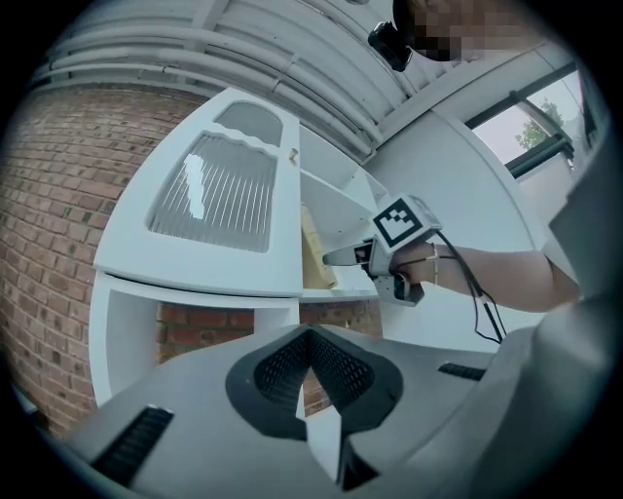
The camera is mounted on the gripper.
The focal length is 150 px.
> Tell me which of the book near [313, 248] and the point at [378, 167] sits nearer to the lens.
The book near [313, 248].
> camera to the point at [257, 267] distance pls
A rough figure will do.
0.20 metres.
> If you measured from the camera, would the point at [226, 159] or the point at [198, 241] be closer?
The point at [198, 241].
